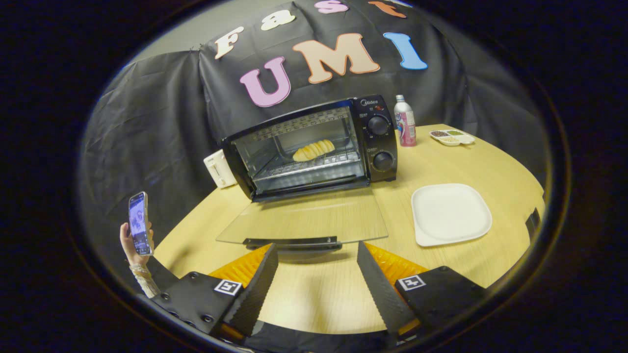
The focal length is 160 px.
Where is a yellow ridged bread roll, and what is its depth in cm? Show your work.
Location: (314, 150)
Endpoints: (292, 158), (332, 143)
Size in pixels = sqrt((332 - 292)**2 + (158 - 143)**2) = 43 px
Real size ~ 10.4 cm
Depth = focal length * real size / size in pixels = 160 * 10.4 / 43 = 38.7 cm
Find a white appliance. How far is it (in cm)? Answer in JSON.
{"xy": [220, 169], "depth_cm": 54.7}
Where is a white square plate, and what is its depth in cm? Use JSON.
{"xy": [450, 213], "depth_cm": 18.8}
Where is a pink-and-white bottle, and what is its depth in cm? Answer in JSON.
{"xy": [405, 121], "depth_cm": 42.5}
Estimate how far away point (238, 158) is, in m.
0.320
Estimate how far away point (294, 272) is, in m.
0.189
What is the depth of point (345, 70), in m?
0.561
